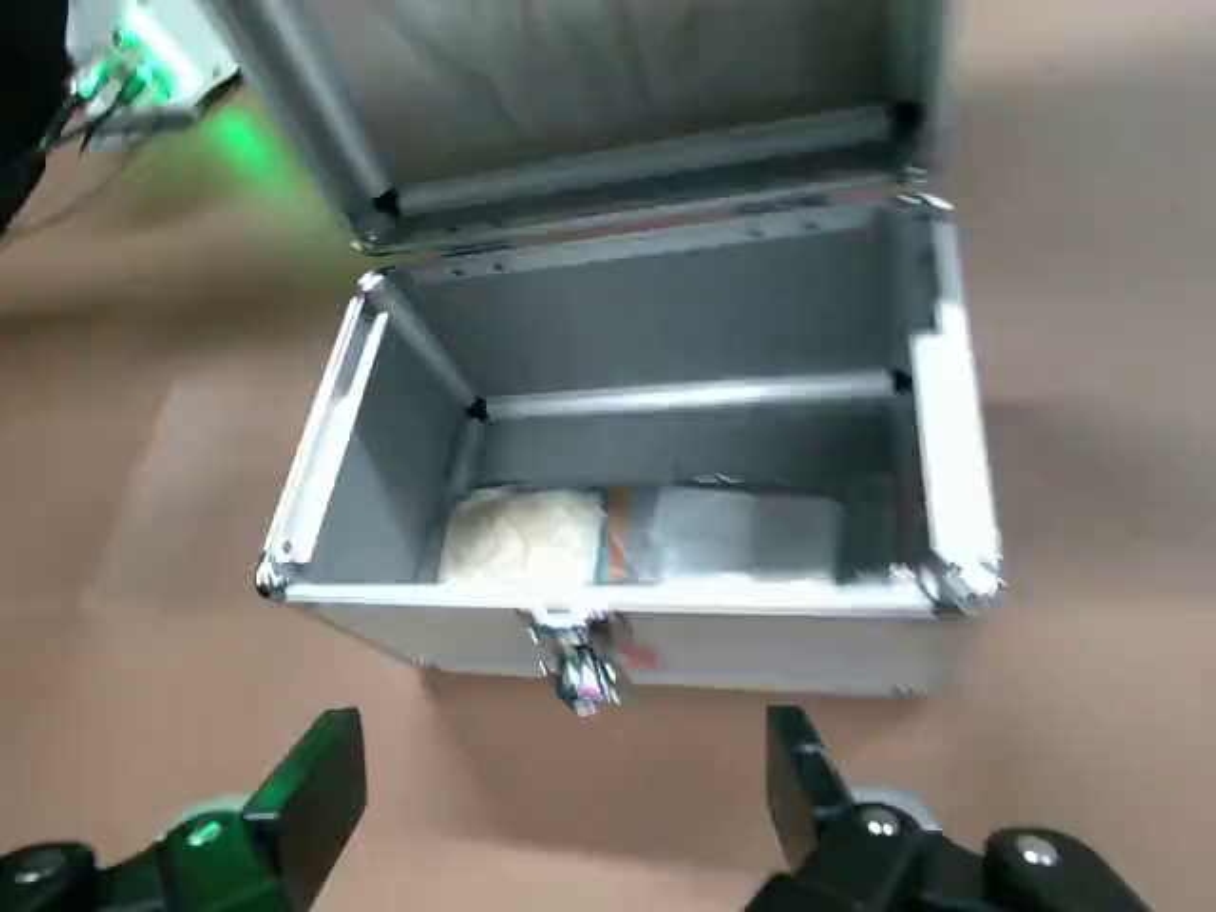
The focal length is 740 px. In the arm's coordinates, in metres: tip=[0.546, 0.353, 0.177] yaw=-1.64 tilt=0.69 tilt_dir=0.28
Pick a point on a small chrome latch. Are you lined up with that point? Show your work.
Small chrome latch: pixel (576, 641)
Going straight down, the gripper lands at: (709, 797)
Error right in the image ≈ -0.022 m
Error up in the image ≈ 0.037 m
Image right, in the arm's axes = (cos(yaw), sin(yaw)) = (cos(-1.64), sin(-1.64)) = (-0.069, -0.998)
Image up, in the arm's axes = (-sin(yaw), cos(yaw)) = (0.998, -0.069)
Move = error right * image right + error up * image up = -0.022 * (-0.069, -0.998) + 0.037 * (0.998, -0.069) = (0.038, 0.019) m
Goal = tip + move = (0.546, 0.353) + (0.038, 0.019) = (0.584, 0.372) m
Length of the move = sqrt(0.038^2 + 0.019^2) = 0.042 m
Lined up (within 0.02 m)? 0.042 >= 0.02, so no
